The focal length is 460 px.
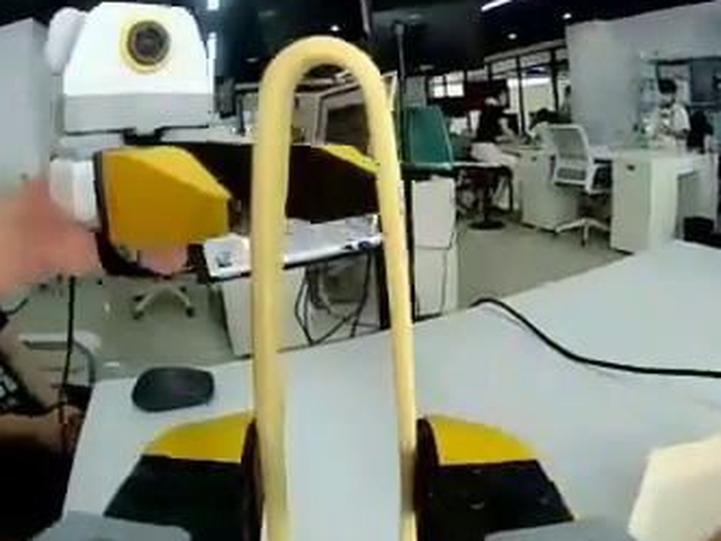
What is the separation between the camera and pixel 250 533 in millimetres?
69

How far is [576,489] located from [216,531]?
346 millimetres

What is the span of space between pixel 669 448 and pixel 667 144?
4.237m

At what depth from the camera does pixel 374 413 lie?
0.455 meters

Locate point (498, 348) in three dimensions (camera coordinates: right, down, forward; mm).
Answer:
(176, 103, 563)

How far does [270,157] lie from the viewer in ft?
0.249

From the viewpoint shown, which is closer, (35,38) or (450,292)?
(450,292)

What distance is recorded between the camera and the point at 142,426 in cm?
43.2

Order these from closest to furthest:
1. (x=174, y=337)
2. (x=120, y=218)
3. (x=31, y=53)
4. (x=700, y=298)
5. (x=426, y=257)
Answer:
(x=120, y=218), (x=700, y=298), (x=426, y=257), (x=174, y=337), (x=31, y=53)

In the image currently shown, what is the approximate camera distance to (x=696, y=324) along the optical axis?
0.521 meters

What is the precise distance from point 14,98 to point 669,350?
4973 millimetres

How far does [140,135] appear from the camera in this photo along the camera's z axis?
0.184 metres

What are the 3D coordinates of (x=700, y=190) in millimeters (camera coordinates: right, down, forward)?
(2761, -543, 2913)

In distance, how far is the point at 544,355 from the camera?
532 mm

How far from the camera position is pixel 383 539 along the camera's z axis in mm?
294

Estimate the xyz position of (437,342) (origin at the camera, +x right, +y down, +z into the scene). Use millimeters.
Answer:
(102, 97, 601)

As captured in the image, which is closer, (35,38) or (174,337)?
(174,337)

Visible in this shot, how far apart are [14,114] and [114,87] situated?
4702mm

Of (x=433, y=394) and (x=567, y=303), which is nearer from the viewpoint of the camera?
(x=433, y=394)

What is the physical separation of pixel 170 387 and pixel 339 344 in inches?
9.28

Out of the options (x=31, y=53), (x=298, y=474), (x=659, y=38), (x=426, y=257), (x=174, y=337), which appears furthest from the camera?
(x=659, y=38)

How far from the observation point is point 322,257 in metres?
0.646

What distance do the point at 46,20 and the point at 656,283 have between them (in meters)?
5.509
